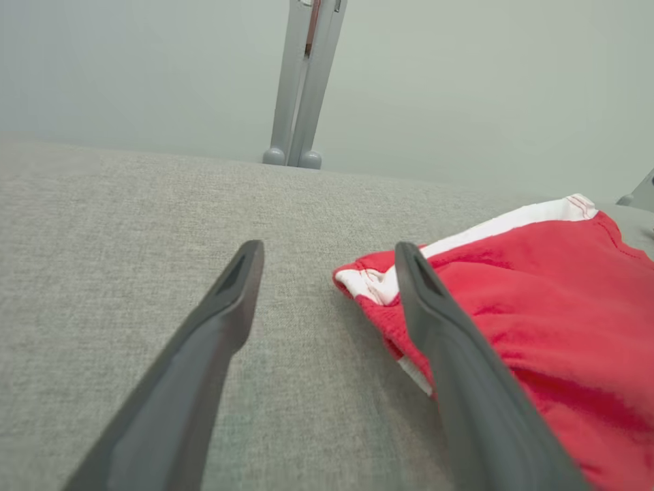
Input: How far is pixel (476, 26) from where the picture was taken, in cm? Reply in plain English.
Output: Looks like 53.1 cm.
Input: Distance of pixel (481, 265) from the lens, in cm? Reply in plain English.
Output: 17.2 cm.
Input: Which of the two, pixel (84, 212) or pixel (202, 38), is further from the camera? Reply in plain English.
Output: Probably pixel (202, 38).
